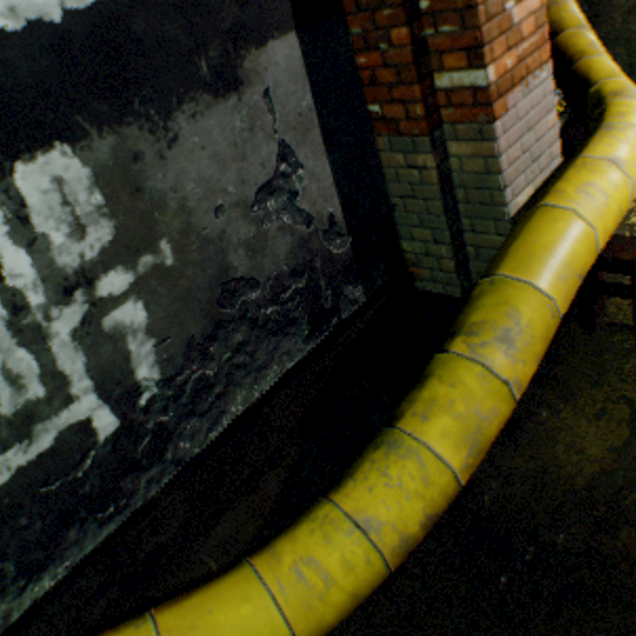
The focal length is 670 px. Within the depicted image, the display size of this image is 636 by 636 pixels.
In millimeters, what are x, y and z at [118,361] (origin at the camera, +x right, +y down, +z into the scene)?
(-858, 177, 2842)

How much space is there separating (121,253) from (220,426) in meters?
1.06

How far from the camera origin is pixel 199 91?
2.84 m

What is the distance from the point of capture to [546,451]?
3.49 m

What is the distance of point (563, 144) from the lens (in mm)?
5599

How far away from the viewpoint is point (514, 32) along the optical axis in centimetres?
335

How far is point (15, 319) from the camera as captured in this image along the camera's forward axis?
2.46 m

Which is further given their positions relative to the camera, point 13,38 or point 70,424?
point 70,424

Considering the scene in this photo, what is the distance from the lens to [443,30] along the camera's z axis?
127 inches

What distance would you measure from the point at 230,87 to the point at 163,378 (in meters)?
1.35

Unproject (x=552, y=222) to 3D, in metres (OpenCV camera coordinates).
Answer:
(1.16, -0.49, 3.42)

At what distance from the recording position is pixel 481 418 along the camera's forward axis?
3028mm

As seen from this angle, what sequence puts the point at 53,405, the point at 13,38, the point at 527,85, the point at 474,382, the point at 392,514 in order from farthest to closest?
the point at 527,85, the point at 474,382, the point at 392,514, the point at 53,405, the point at 13,38

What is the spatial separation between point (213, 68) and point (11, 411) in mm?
1654

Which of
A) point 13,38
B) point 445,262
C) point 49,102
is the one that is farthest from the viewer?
point 445,262

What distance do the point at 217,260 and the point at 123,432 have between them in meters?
0.88

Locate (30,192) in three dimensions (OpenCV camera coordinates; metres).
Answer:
(-1.06, -0.47, 2.40)

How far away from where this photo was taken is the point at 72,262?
8.48 ft

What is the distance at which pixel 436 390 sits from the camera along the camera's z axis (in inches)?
121

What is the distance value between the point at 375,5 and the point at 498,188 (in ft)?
3.69

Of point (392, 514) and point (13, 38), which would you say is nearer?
point (13, 38)

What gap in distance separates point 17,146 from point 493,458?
263cm
